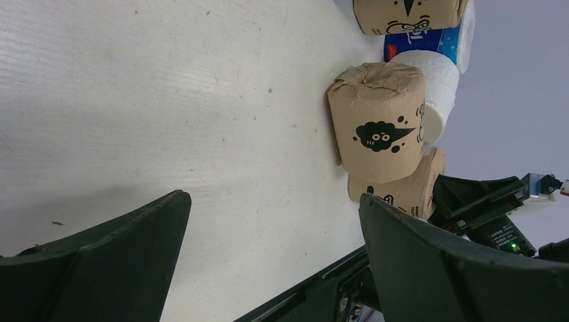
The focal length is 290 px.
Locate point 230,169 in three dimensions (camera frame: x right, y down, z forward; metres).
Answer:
(-0.044, 0.004, 0.244)

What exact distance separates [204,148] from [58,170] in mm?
93

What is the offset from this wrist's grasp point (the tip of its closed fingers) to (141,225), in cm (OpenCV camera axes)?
(-4.4, 0.4, -4.9)

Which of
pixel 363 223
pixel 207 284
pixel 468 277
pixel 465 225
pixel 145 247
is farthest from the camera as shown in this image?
pixel 465 225

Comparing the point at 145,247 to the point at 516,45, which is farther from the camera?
the point at 516,45

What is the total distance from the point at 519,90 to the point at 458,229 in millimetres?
443

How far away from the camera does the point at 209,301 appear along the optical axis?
0.815 feet

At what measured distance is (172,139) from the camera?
196mm

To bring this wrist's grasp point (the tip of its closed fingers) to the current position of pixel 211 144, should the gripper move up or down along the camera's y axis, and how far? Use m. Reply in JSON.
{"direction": "up", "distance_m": 0.032}

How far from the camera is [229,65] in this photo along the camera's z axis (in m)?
0.225

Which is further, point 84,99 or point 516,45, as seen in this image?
point 516,45

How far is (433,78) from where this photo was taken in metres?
0.400

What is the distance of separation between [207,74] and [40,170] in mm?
117

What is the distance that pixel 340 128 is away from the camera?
342mm

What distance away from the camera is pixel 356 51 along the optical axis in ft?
1.288

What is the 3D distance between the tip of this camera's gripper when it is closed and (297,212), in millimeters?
194

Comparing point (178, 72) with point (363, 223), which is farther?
point (178, 72)

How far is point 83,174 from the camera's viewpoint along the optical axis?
157 mm

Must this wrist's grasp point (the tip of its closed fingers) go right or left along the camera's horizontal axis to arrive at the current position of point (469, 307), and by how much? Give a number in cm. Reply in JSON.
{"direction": "right", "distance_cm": 4.5}

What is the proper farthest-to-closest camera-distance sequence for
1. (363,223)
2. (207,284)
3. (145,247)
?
(207,284)
(363,223)
(145,247)

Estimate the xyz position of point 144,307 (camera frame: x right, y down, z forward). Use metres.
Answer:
(-0.050, 0.051, 0.103)

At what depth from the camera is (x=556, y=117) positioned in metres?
0.584

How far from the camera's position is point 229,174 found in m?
0.244

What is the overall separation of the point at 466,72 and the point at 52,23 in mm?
785

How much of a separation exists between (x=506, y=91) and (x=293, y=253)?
2.038 feet

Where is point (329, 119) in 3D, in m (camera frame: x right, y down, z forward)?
(0.058, -0.057, 0.362)

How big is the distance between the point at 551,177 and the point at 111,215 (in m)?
0.522
